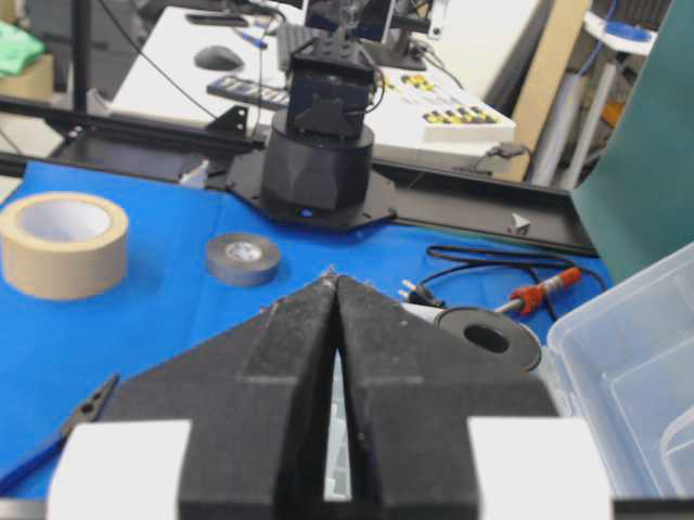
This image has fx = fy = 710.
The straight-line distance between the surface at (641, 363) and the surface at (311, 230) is 403 mm.
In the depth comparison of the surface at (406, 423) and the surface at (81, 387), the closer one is the surface at (406, 423).
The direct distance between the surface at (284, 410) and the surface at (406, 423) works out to 15 mm.
